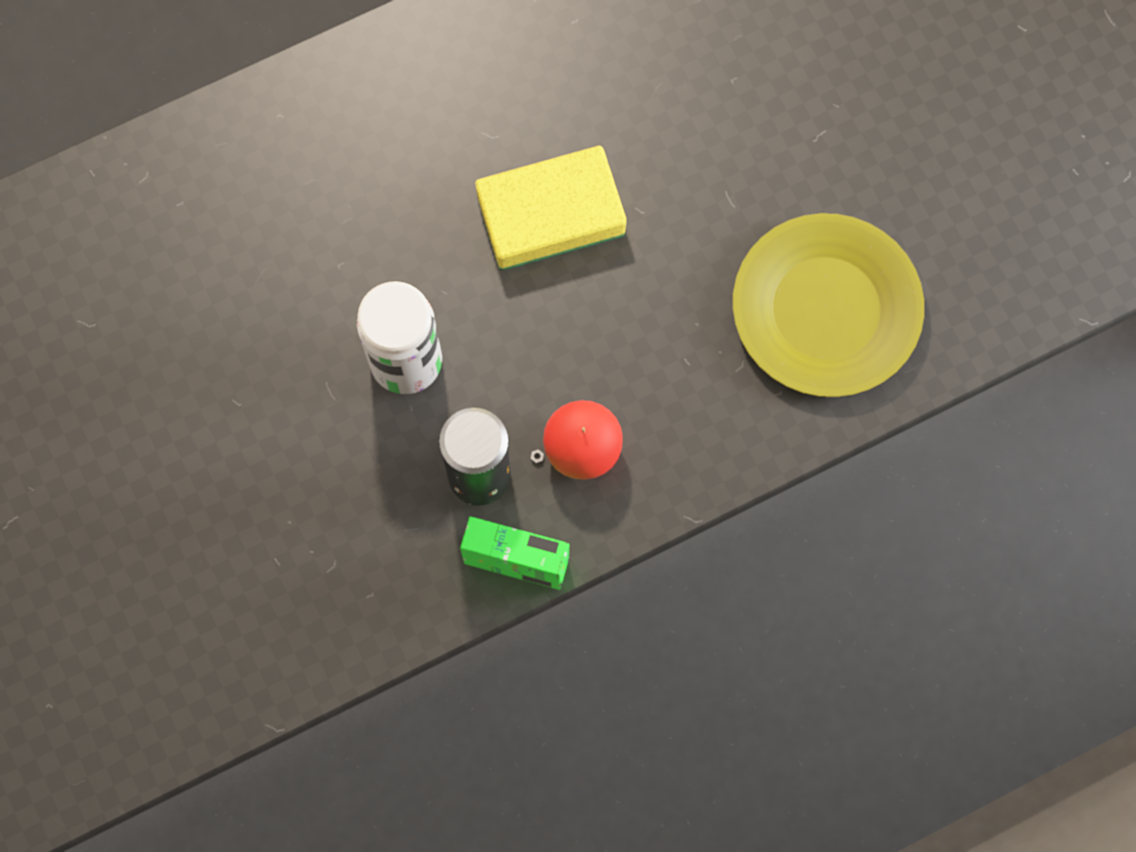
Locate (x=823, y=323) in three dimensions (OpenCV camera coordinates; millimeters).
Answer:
(221, -89, 1690)

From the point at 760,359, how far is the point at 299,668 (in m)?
0.468

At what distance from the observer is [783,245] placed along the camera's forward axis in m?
1.698

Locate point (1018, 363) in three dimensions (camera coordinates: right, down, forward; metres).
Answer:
(0.389, -0.054, 1.687)

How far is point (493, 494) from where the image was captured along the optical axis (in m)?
1.621

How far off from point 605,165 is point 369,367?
269mm

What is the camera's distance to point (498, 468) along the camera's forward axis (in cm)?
154.5

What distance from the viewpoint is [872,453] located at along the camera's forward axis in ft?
8.639

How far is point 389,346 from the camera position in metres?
1.548

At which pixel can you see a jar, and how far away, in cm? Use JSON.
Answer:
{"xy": [399, 338], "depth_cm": 154.9}

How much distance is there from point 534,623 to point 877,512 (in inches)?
18.98

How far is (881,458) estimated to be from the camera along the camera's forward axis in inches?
103.61

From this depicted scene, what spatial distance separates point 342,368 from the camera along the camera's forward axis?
5.515 feet

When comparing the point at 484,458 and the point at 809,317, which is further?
the point at 809,317

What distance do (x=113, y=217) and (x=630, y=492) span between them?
1.688ft

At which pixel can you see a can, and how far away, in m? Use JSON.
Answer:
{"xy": [476, 456], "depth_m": 1.526}

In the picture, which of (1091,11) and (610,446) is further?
(1091,11)

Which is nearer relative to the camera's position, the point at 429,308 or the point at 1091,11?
the point at 429,308

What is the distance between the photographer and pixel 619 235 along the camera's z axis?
1.706m
